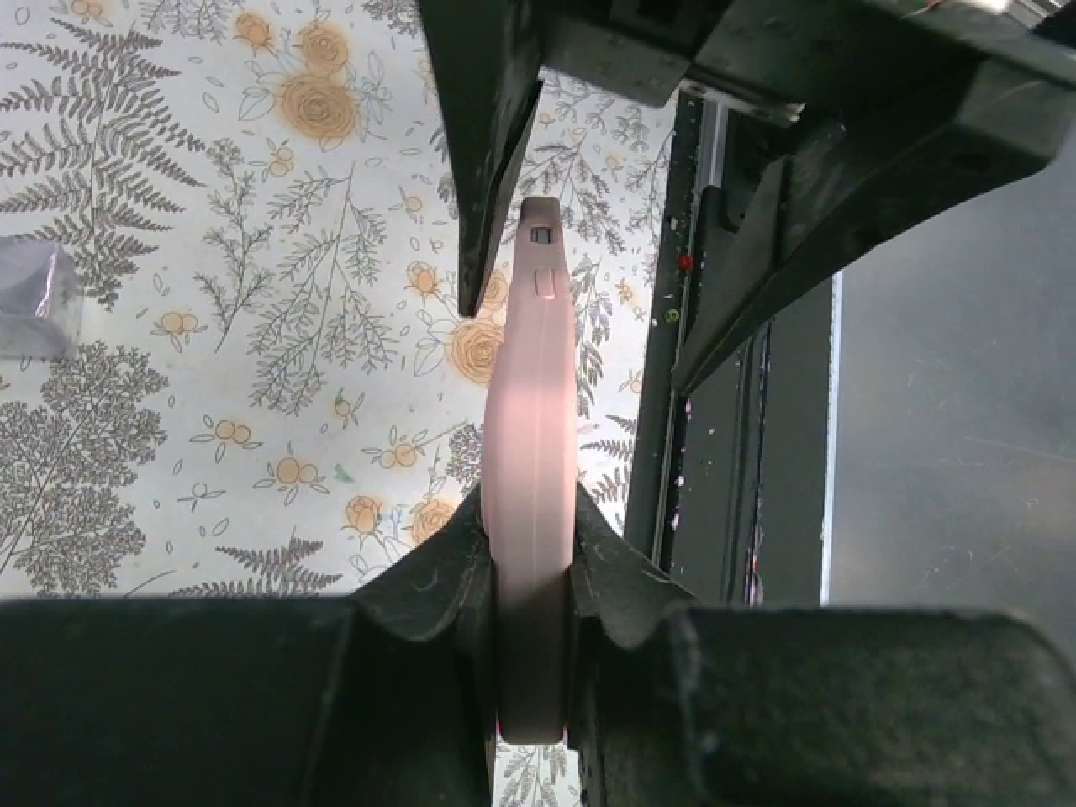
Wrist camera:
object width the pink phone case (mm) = 13
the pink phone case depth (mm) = 90
